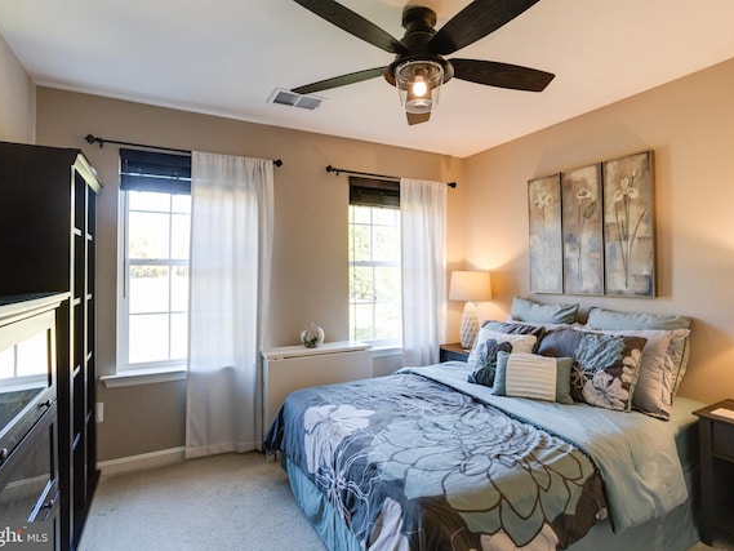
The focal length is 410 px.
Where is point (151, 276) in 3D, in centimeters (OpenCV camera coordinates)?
(-160, 1, 312)

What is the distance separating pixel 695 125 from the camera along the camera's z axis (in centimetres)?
252

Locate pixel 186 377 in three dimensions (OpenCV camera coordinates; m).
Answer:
(-1.34, 0.75, 3.11)

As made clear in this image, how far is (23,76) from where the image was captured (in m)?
2.53

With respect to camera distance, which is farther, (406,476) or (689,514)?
(689,514)

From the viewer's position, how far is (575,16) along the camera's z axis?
196cm

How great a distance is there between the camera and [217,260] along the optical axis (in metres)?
3.14

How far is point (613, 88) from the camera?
2.72 meters

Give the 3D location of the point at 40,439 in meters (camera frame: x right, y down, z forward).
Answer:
(-1.19, 0.60, 1.55)

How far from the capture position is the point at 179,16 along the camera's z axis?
6.63 ft

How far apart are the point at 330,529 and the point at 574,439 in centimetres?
121

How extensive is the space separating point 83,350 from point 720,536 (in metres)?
3.60

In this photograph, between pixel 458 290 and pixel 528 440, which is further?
pixel 458 290

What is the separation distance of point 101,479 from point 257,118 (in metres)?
2.80

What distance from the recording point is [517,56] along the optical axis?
2.31m

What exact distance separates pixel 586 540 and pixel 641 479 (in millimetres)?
419

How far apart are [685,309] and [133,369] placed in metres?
3.76

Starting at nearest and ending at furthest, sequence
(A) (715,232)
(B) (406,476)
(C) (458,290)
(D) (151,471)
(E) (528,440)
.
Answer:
(B) (406,476) < (E) (528,440) < (A) (715,232) < (D) (151,471) < (C) (458,290)

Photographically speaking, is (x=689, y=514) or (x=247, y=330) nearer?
(x=689, y=514)

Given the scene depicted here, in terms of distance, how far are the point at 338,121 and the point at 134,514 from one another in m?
2.99

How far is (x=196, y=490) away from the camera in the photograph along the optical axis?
8.71ft

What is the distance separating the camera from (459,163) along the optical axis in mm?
4321

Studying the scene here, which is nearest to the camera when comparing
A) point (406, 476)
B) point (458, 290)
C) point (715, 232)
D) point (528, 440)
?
point (406, 476)
